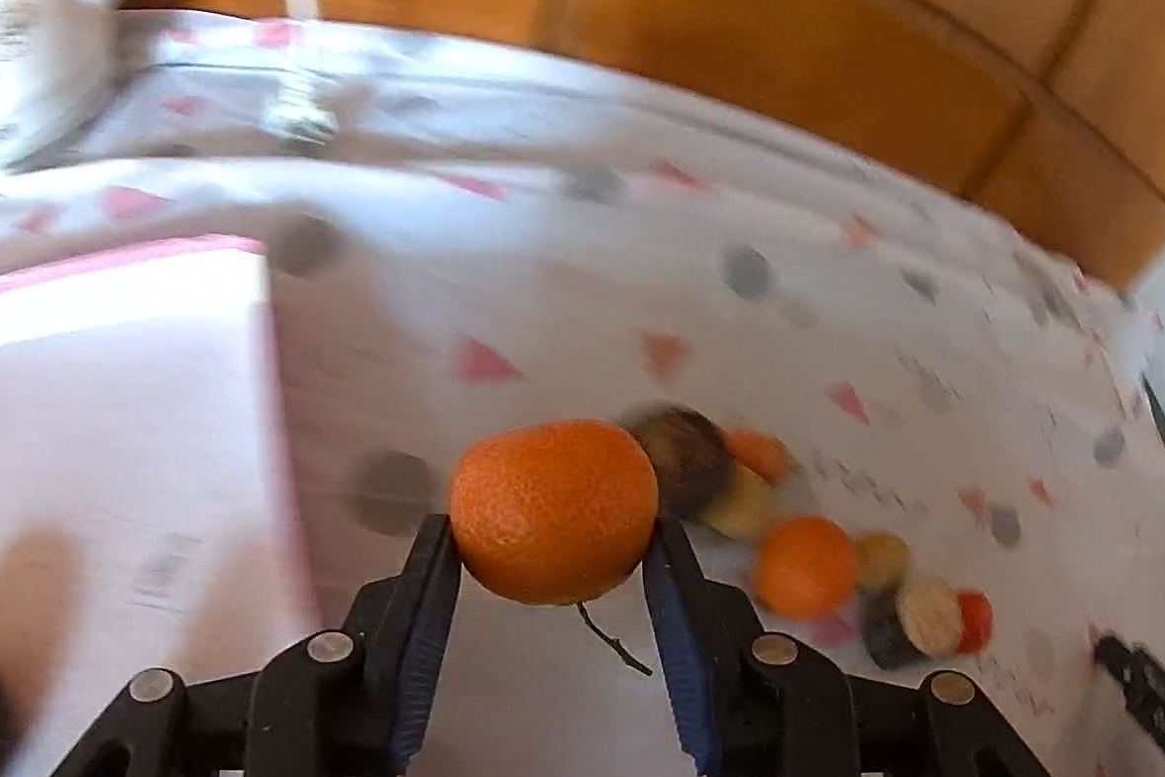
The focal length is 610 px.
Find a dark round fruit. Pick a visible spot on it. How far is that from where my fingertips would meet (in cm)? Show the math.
Where the fingertips would meet: pixel (547, 529), depth ≈ 13.1 cm
Dark round fruit: pixel (693, 466), depth ≈ 19.1 cm
Forward = object depth − fingertip depth = 19.1 − 13.1 = 6.0 cm
Right of the fingertips ≈ 4.7 cm
Down from the fingertips ≈ -0.4 cm
Distance = √(forward² + right² + down²) = √(6.0² + 4.7² + (-0.4)²) = 7.6 cm
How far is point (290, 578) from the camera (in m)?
0.138
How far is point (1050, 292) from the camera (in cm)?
42.3
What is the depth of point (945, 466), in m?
0.272
